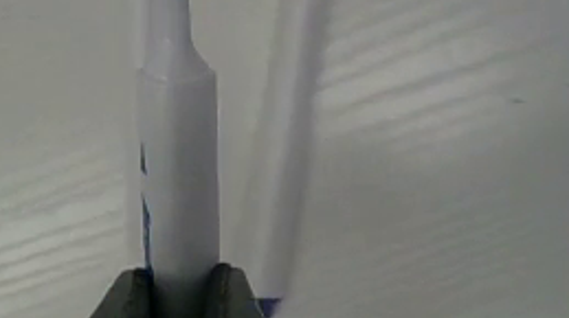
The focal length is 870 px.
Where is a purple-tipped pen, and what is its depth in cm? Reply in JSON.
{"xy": [286, 119], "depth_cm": 23.5}
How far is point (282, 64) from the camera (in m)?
0.235
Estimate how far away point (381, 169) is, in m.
0.234
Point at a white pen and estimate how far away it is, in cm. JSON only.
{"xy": [179, 141], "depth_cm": 13.4}
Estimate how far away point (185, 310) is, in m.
0.133
